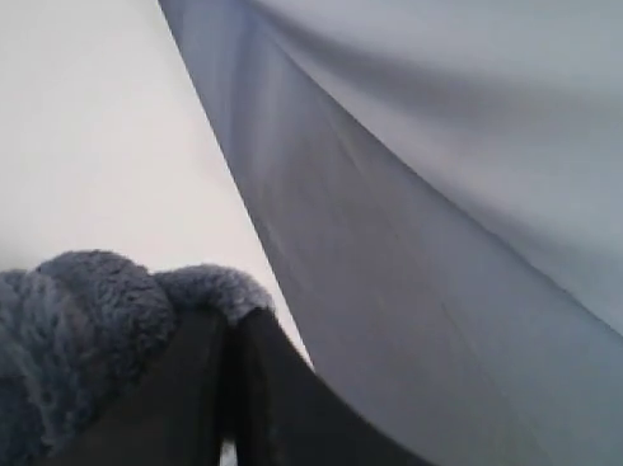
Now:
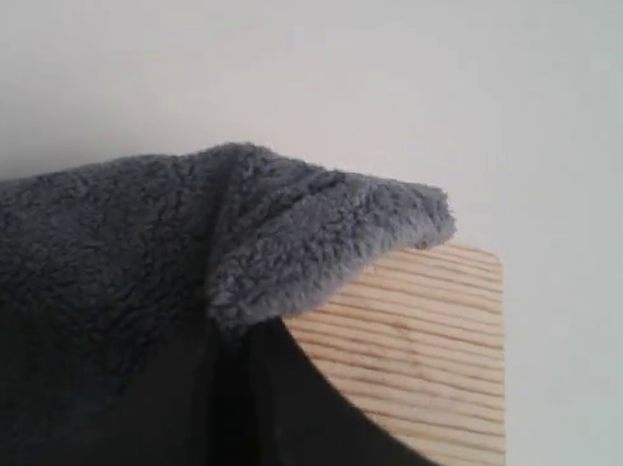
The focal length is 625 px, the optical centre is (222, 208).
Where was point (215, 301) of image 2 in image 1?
moved
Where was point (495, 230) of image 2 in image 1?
hidden
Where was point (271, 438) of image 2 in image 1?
on the gripper
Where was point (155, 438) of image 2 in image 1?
on the gripper
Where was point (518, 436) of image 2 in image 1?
out of view
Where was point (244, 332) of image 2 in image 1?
on the gripper
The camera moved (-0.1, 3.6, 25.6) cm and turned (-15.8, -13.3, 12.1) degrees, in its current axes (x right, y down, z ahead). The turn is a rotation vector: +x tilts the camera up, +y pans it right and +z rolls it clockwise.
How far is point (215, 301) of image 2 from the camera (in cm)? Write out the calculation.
In image 1: it moved, so can't triangulate
Depth by eye ≈ 11.3 cm
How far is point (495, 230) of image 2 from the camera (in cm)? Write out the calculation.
In image 1: hidden, so can't triangulate
Depth by eye ≈ 24.0 cm
